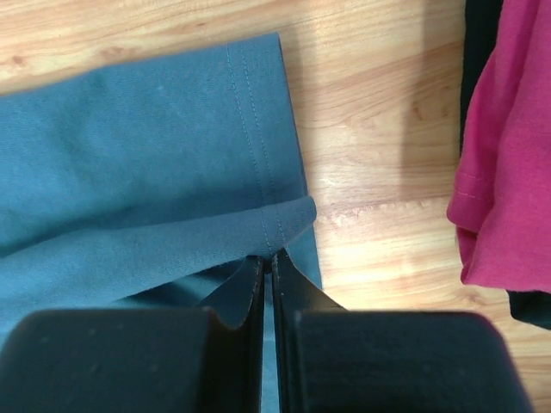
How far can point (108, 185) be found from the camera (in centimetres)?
16.4

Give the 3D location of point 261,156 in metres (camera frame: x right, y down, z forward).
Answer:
(-0.005, -0.023, 0.155)

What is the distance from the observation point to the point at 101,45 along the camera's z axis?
0.147 meters

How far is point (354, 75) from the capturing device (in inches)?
5.84

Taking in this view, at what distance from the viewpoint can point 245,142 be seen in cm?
15.4

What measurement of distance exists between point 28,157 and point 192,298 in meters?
0.108

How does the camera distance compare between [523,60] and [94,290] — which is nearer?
[523,60]

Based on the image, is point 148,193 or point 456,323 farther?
point 148,193

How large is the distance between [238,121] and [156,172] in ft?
0.157

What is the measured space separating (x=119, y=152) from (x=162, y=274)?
0.062m

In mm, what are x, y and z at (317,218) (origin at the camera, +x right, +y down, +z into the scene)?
(23, 7, 172)

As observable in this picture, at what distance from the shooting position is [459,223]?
4.76 inches

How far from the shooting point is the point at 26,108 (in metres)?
0.154

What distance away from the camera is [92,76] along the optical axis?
0.485ft

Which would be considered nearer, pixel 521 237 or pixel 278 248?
pixel 521 237

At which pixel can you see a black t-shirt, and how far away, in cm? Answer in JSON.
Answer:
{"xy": [479, 44], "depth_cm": 13.4}

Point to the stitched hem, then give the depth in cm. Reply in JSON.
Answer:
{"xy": [259, 146], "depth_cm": 15.4}

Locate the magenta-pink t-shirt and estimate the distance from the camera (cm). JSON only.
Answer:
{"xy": [508, 146], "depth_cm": 10.1}

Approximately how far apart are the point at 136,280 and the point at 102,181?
0.168 ft

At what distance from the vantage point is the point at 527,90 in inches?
3.74
